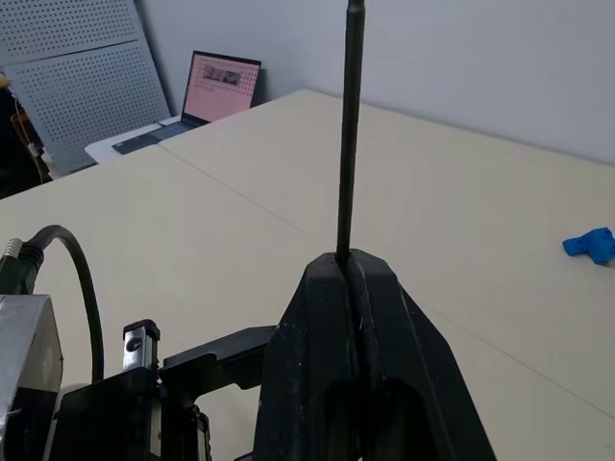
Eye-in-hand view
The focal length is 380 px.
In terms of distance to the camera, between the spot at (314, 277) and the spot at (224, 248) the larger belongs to the spot at (224, 248).
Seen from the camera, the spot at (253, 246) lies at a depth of 45.9 centimeters.
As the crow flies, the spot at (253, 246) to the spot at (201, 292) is 8.9 centimeters.
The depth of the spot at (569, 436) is 25.7 centimeters.
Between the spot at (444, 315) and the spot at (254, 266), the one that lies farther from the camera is the spot at (254, 266).
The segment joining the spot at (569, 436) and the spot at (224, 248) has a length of 36.5 centimeters.
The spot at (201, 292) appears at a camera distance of 40.0 centimeters.
